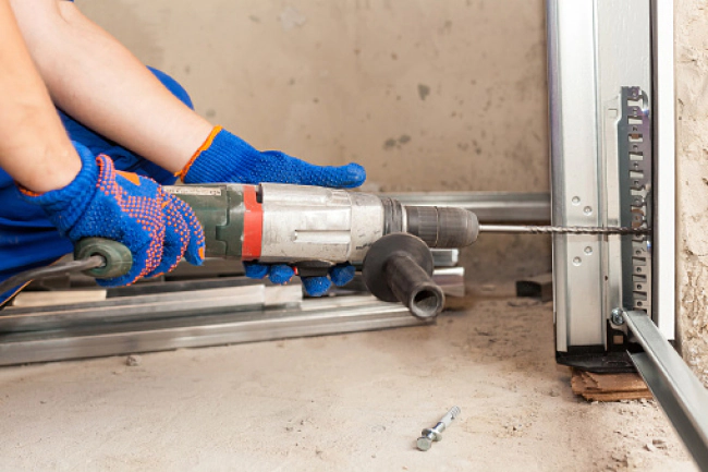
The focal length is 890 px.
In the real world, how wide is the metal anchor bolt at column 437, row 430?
1.4 cm or so.
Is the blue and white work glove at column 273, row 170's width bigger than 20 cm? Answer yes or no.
No
